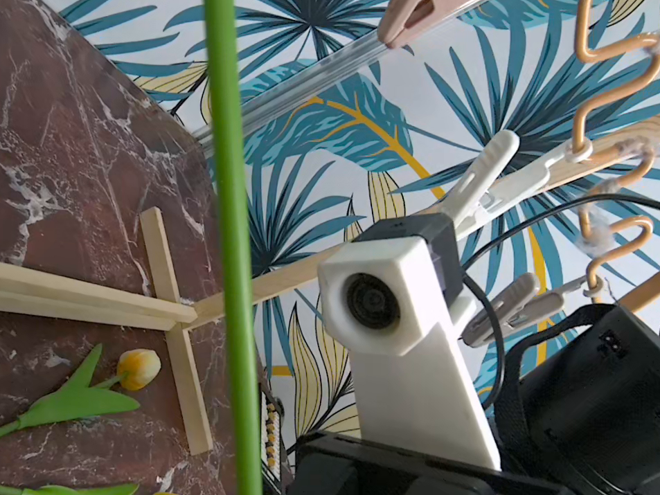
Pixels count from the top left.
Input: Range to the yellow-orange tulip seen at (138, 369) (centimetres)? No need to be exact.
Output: The camera is 39cm from the yellow-orange tulip seen at (138, 369).
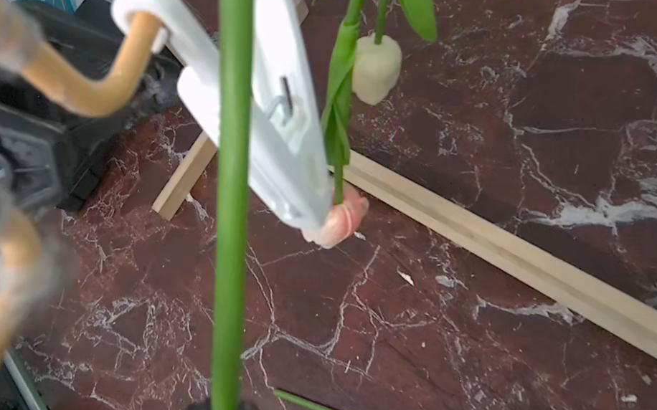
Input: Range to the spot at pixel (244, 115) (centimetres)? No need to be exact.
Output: The camera is 7cm from the spot at pixel (244, 115).
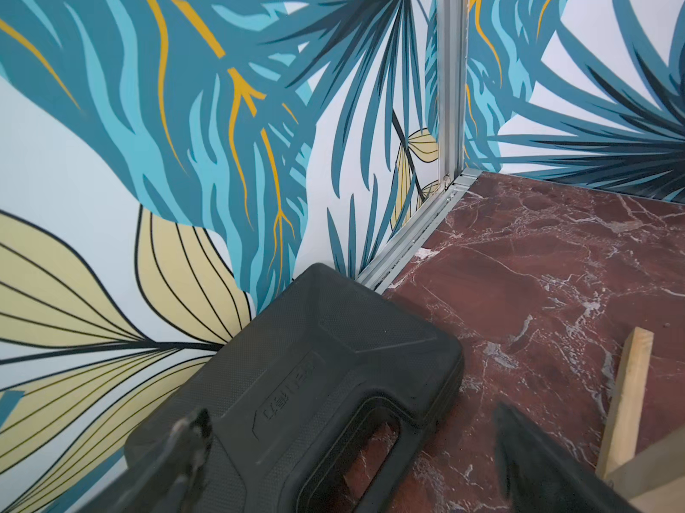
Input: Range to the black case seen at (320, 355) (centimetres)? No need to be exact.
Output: The camera is 25cm from the black case seen at (320, 355).
